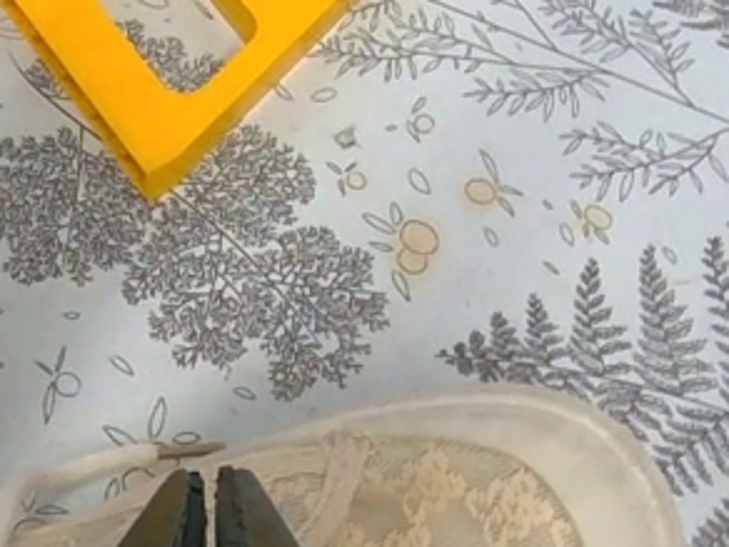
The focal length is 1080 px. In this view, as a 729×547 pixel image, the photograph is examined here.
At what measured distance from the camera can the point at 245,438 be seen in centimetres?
27.5

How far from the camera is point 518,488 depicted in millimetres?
228

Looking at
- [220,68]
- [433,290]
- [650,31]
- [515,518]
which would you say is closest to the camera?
[515,518]

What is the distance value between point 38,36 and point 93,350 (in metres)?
0.097

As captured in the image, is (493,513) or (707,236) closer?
(493,513)

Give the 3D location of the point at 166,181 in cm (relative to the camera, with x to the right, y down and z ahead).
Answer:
(-5.6, -2.5, 29.8)

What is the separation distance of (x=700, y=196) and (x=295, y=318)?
125mm

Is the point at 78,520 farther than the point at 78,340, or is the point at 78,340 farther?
the point at 78,340

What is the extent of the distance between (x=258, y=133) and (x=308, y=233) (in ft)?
0.114

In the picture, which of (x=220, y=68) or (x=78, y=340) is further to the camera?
(x=220, y=68)

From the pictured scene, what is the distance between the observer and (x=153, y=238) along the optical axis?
0.967 feet

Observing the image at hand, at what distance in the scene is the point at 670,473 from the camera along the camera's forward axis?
290mm

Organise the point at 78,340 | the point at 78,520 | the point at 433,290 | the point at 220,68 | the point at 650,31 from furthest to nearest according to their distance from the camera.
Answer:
the point at 650,31, the point at 220,68, the point at 433,290, the point at 78,340, the point at 78,520

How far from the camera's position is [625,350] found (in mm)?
304

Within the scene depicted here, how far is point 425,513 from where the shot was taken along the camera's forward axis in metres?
0.232

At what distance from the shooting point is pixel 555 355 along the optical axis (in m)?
0.300

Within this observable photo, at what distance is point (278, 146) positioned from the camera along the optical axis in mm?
314

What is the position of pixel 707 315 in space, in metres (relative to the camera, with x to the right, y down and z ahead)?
(0.093, 0.012, 0.313)

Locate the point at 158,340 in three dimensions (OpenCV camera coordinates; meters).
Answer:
(-0.055, 0.018, 0.282)

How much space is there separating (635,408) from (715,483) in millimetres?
27

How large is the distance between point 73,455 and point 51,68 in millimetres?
116

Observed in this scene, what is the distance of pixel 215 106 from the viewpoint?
29.9 centimetres

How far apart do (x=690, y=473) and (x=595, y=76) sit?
4.86 inches
